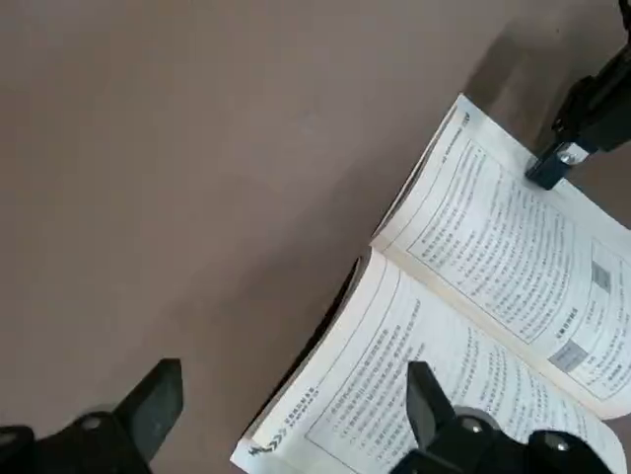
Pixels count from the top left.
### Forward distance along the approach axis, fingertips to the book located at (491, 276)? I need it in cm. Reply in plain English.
Counting only the direction the gripper points, the book located at (491, 276) is ahead of the jaw tips by 12.5 centimetres.

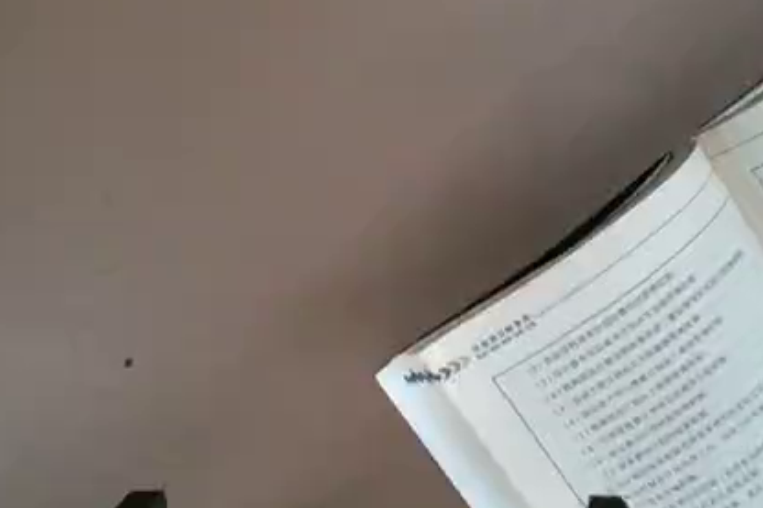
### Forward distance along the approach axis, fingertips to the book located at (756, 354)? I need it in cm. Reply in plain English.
Counting only the direction the gripper points, the book located at (756, 354) is ahead of the jaw tips by 12.1 centimetres.

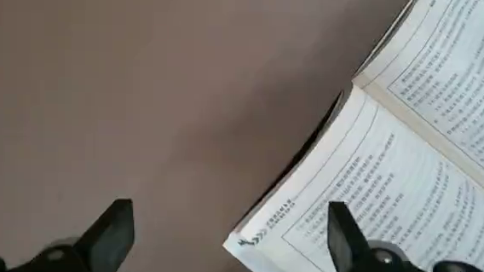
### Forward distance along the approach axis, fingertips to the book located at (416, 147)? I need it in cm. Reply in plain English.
Counting only the direction the gripper points, the book located at (416, 147) is ahead of the jaw tips by 8.9 centimetres.

